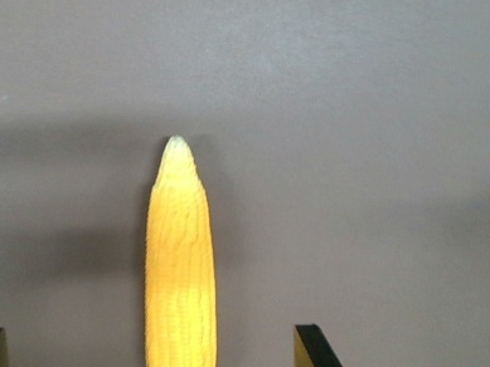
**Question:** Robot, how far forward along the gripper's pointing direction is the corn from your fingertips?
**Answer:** 14.6 centimetres in the pointing direction.

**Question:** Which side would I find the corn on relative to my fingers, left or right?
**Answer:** Right!

